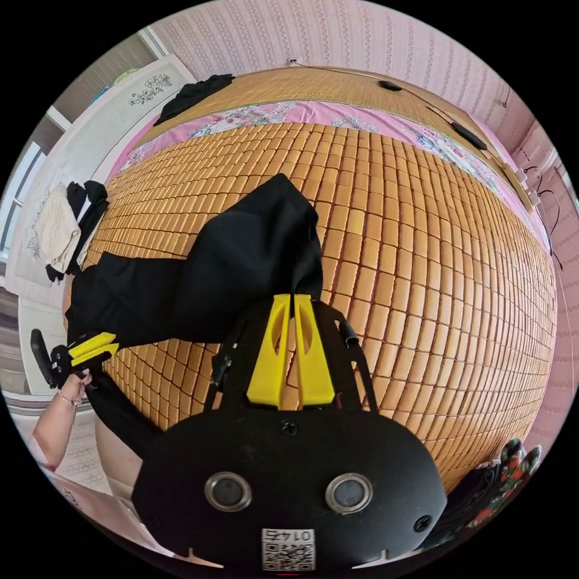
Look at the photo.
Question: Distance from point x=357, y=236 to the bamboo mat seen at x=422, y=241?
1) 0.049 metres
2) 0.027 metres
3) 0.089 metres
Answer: 3)

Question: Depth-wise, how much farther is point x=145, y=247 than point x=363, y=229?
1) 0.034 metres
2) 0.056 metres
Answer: 2)

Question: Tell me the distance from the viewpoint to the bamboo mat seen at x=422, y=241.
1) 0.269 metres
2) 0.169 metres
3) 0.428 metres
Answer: 2)

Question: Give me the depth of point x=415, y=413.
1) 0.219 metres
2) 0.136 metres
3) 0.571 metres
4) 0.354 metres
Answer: 2)

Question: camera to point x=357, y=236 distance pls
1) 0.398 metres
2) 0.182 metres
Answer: 2)

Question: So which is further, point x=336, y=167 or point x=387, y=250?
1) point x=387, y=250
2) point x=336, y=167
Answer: 2)

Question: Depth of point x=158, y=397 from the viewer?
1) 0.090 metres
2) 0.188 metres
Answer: 2)

